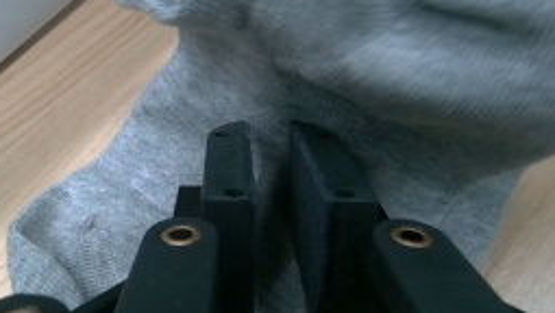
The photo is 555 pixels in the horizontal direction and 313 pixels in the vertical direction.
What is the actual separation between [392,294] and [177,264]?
2.7cm

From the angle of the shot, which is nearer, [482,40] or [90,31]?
[482,40]

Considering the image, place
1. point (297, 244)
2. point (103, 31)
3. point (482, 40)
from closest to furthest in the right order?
1. point (482, 40)
2. point (297, 244)
3. point (103, 31)

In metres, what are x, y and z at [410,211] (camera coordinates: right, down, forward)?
(0.026, 0.011, 0.098)

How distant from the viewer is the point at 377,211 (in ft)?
0.240

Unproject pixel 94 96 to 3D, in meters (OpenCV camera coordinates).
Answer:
(-0.055, -0.018, 0.136)

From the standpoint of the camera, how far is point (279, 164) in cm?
10.3

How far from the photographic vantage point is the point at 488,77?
0.212 feet

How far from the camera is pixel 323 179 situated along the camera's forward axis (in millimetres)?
78

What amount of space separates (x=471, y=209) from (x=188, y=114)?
6.3cm

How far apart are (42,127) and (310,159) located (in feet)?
0.295

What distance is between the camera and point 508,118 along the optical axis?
2.65 inches

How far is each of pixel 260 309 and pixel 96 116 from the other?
0.075 m

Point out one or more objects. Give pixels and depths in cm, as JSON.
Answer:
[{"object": "grey sock", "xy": [371, 14], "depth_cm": 6.5}]

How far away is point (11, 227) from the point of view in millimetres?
106

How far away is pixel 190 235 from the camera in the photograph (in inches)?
2.58

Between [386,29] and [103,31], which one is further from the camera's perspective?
[103,31]

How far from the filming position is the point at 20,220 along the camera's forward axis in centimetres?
10.3
